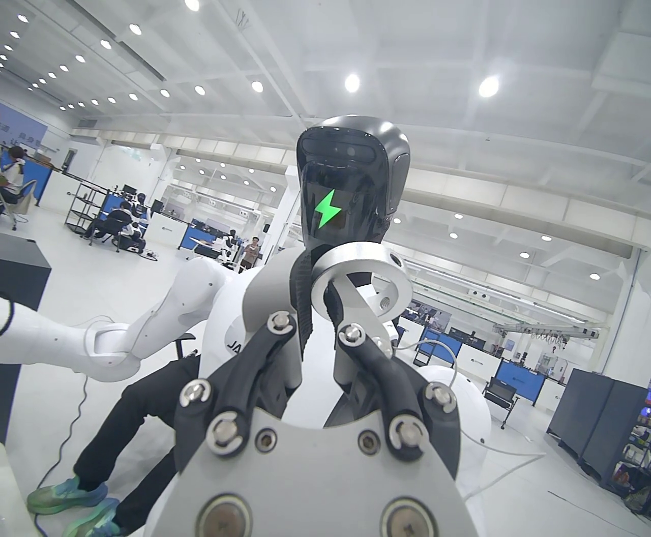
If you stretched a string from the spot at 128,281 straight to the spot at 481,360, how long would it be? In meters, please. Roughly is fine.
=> 8.1 m.
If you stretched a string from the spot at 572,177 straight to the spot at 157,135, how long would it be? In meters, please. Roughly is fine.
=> 9.9 m.
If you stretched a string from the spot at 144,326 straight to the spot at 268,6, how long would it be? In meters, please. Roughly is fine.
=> 4.7 m.
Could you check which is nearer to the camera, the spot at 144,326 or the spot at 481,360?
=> The spot at 144,326.
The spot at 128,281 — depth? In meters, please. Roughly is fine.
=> 3.5 m.
